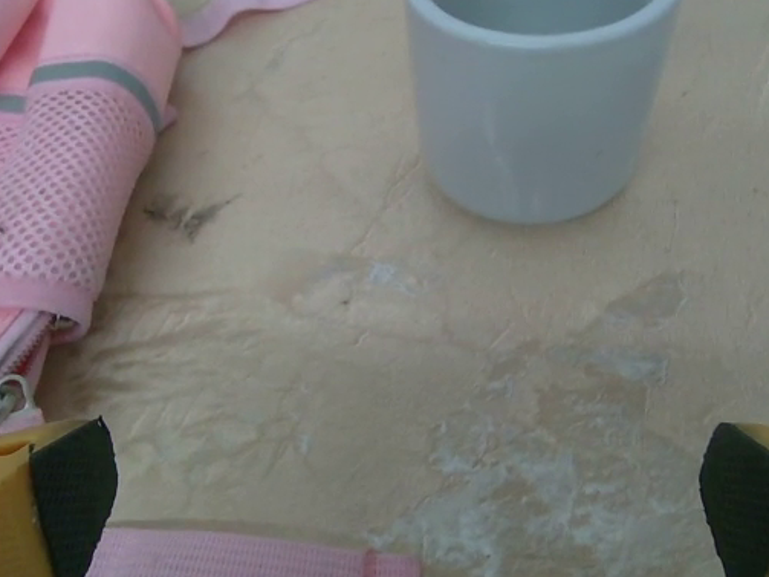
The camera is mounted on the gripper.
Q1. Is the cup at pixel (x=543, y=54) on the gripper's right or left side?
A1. right

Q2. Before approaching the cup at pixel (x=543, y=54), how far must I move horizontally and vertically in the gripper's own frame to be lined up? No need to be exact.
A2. 1 in right, 2 in up

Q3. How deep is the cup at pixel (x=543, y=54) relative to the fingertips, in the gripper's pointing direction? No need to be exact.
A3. 3 in

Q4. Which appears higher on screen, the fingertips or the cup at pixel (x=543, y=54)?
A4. the cup at pixel (x=543, y=54)

